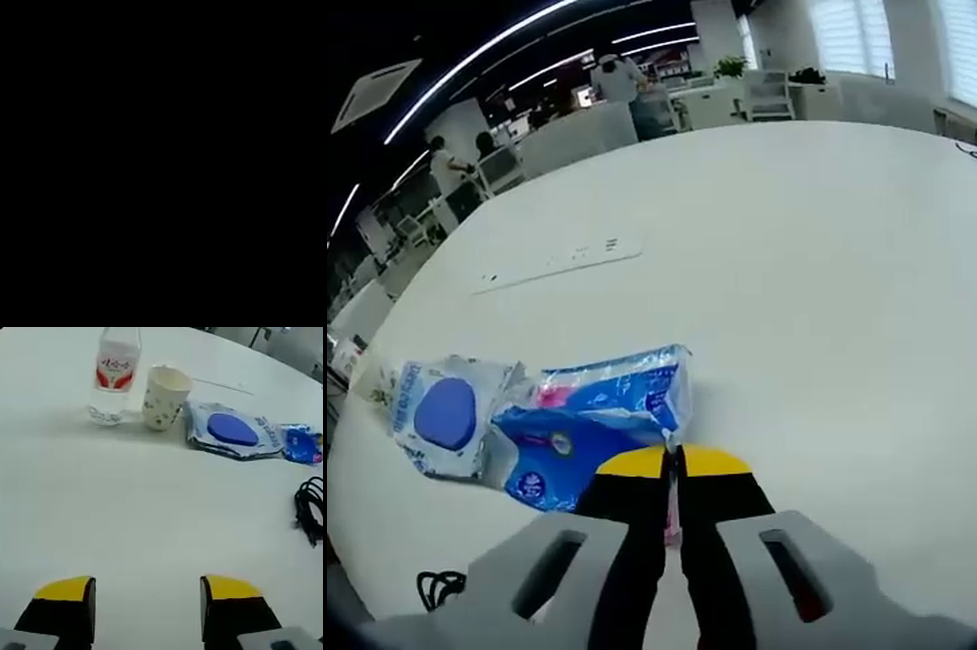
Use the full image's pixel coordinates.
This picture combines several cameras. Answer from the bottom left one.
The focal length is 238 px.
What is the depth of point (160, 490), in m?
0.286
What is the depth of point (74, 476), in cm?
26.6
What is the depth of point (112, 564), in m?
0.212
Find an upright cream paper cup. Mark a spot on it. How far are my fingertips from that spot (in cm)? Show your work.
Where the fingertips would meet: at (144, 566), depth ≈ 12.4 cm
Upright cream paper cup: at (165, 397), depth ≈ 30.5 cm
Ahead = object depth − fingertip depth = 30.5 − 12.4 = 18.1 cm
Right of the fingertips ≈ 2.4 cm
Down from the fingertips ≈ -15.4 cm
Total distance = √(ahead² + right² + down²) = √(18.1² + 2.4² + (-15.4)²) = 23.9 cm
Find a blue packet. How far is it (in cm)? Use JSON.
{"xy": [302, 443], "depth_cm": 42.9}
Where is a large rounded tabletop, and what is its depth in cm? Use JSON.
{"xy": [7, 499], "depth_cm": 22.2}
